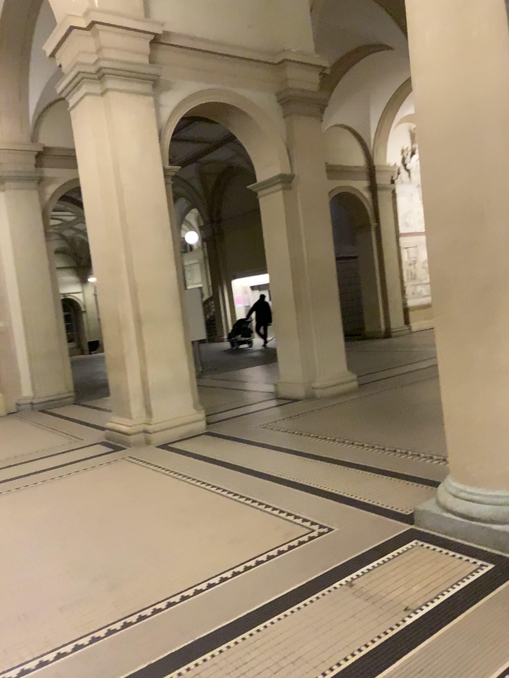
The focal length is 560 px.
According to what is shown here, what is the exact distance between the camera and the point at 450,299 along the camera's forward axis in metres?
3.08

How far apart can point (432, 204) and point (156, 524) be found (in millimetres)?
2725

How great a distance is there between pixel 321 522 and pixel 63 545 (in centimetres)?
168

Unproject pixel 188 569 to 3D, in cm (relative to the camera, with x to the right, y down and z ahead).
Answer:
(-36, 133, 317)

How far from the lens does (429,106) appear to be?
306cm

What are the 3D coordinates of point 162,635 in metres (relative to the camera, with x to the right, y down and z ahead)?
(-0.41, 1.38, 2.55)

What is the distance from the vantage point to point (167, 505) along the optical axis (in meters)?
4.21

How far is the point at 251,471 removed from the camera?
4.76 meters

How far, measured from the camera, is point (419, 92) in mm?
3080

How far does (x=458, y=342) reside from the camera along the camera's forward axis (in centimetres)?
310

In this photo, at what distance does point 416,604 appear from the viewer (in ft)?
8.28

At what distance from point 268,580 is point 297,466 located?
6.11ft

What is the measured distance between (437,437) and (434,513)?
1730 millimetres

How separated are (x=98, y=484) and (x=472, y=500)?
10.3 feet

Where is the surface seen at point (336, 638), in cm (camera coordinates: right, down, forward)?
(35, 128, 235)

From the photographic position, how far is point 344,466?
463cm

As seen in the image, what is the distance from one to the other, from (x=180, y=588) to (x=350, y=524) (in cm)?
112

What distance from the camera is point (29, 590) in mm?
3117
